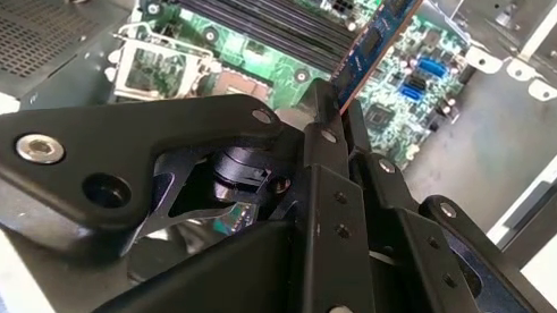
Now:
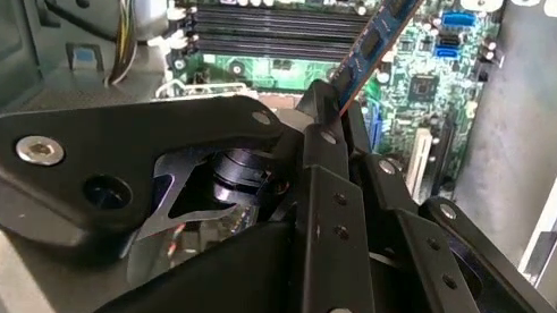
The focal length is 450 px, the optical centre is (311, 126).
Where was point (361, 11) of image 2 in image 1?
[350, 27]
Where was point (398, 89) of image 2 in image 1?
hidden
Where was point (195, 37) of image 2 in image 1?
out of view
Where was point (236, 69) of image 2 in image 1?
[209, 35]
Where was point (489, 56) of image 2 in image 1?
[446, 110]
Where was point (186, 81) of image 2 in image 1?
[154, 28]
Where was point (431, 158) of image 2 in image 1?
hidden
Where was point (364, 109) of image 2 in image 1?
hidden
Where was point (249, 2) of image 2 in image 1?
out of view
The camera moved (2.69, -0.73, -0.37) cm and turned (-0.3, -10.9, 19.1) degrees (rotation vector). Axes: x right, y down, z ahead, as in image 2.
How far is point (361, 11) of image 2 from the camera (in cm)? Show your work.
In image 1: (350, 27)
Lens distortion: small
Corrected for the turn = (350, 27) rotated by (0.3, 10.9, -19.1) degrees = (401, 0)
Shift in x = 401 − 361 = 40 px
Pixels from centre = 401 − 311 = 90 px
Depth = (focal length × move right − pixels from centre × move ahead) ÷ shift = (450 × 2.69 − 90 × (-0.37)) ÷ 40 = (1210.5 − (-33.3)) ÷ 40 = 1243.8 ÷ 40 = 31.1 cm
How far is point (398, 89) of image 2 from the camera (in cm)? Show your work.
In image 1: hidden, so can't triangulate
Estimated depth ≈ 35.7 cm
